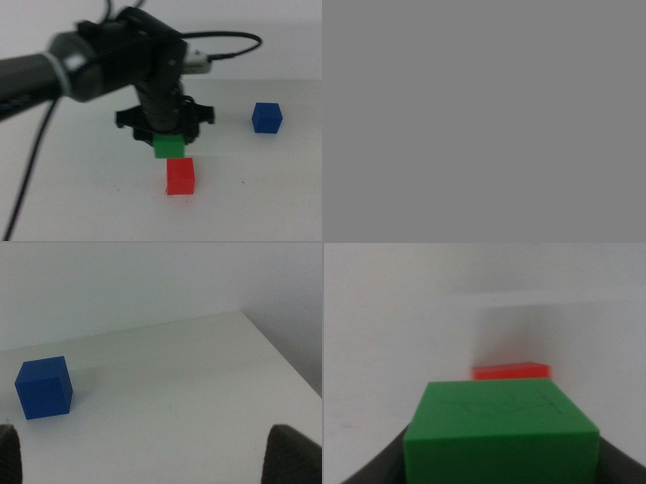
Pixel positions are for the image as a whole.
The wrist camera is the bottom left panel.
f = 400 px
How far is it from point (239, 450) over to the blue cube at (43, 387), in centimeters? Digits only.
21

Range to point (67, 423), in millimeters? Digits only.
446

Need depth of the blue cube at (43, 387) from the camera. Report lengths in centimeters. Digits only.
44

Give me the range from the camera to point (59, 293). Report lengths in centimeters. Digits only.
62

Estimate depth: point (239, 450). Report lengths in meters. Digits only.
0.39

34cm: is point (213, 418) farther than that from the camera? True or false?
true

